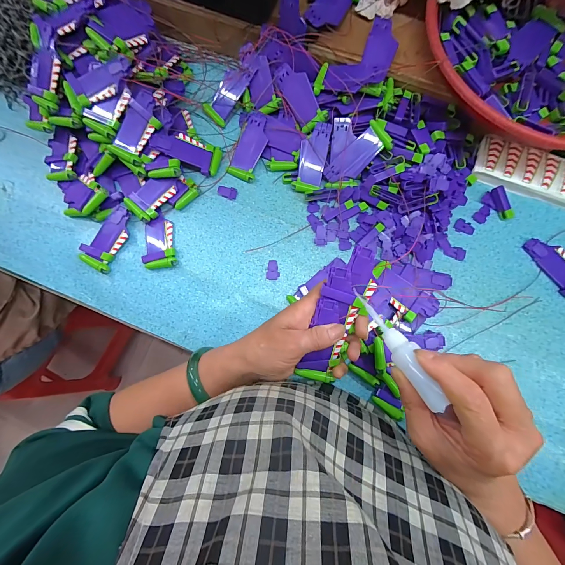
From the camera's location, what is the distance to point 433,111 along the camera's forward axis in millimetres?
361

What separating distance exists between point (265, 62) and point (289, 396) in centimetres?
41.5

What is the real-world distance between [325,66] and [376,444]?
43.6 centimetres

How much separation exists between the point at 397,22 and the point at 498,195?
0.255 metres

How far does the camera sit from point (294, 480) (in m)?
0.166

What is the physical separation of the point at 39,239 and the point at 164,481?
0.396 m

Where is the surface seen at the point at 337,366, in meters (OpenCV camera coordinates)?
(0.055, 0.084, 0.276)

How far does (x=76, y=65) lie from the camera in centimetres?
35.6

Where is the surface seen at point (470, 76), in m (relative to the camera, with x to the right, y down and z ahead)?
(0.213, -0.235, 0.315)

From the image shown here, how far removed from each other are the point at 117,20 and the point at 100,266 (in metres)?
0.320

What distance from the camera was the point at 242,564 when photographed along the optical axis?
5.27 inches

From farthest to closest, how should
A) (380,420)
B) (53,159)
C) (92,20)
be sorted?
1. (53,159)
2. (92,20)
3. (380,420)

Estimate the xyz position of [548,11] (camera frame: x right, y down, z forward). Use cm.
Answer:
(30.9, -31.5, 32.3)

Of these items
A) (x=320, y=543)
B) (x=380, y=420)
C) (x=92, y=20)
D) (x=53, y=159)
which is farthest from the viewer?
(x=53, y=159)

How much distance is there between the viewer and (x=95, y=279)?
0.379m

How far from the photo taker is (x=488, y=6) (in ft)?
1.065

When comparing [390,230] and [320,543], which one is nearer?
[320,543]

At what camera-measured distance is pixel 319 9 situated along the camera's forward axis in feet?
1.100

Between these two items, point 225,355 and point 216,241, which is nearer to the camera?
point 225,355

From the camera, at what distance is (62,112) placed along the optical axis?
14.19 inches

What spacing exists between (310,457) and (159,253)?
1.025ft

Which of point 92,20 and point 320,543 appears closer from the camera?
point 320,543

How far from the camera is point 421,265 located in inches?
14.37
